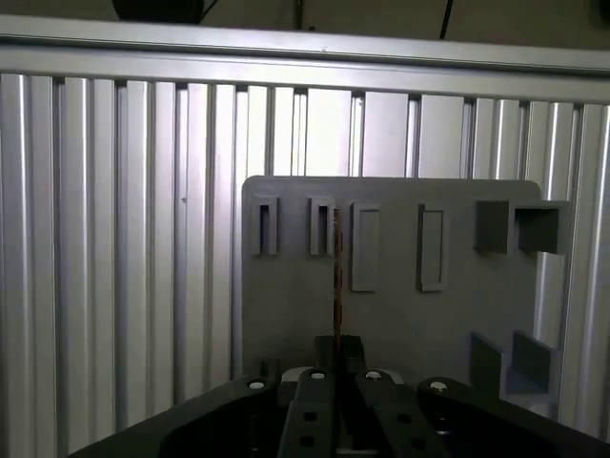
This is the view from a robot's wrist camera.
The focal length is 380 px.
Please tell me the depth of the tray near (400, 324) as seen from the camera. The distance between the lens and the tray near (400, 324) is 25.9 centimetres.
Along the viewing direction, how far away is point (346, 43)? Seen from the camera, point (346, 43) lies at a depth of 25.0 centimetres.
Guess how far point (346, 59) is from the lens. The distance between the lens and point (346, 59) is 25.5 centimetres.
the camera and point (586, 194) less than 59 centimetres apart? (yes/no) yes
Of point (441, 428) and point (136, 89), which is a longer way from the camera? Between point (136, 89) and point (441, 428), the one that lies farther from the camera is point (136, 89).
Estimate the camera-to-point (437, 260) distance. Seen from the camera, point (437, 260) lies at a depth of 24.9 centimetres.
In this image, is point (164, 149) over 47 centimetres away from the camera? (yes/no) no
